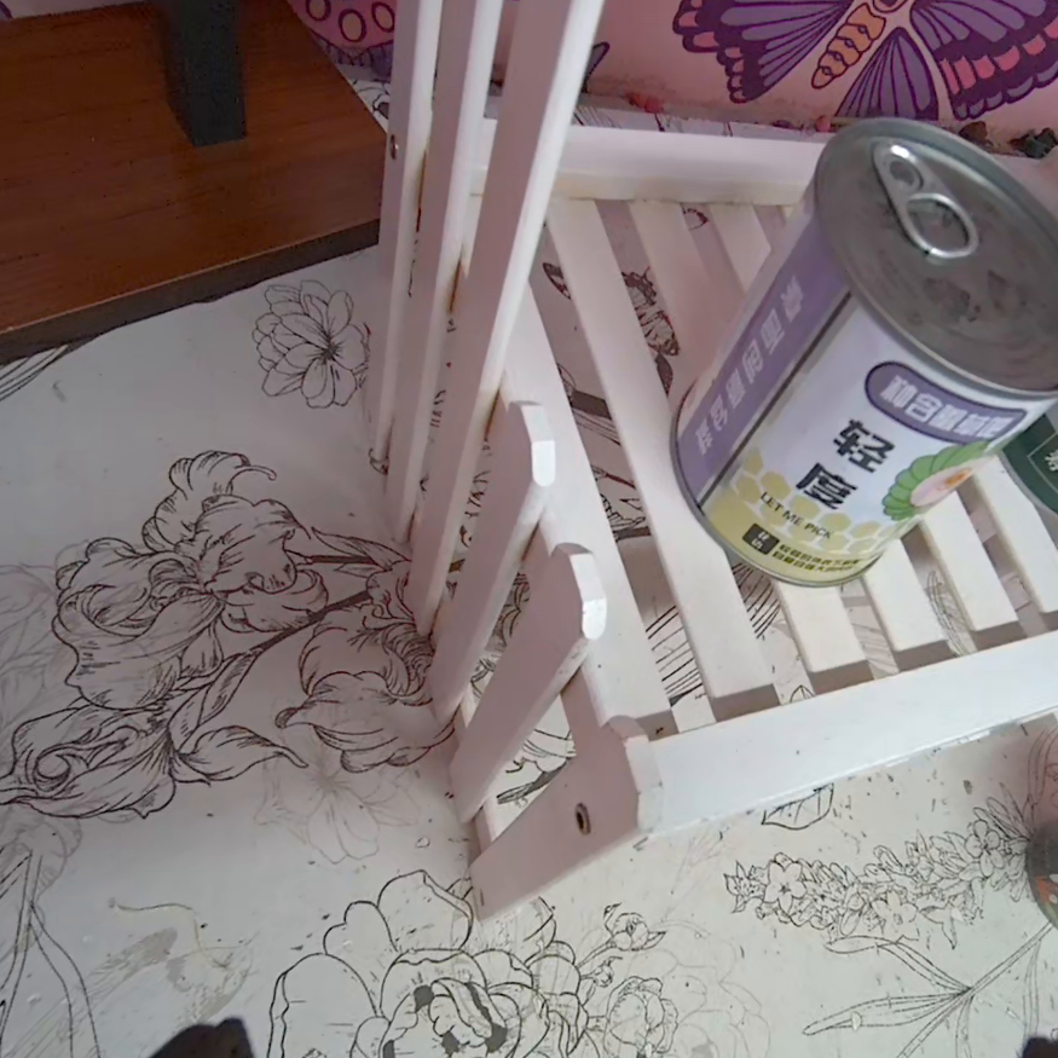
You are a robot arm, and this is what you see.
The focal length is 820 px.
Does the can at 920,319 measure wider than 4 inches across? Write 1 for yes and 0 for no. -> 0
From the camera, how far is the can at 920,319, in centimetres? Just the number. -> 16.7
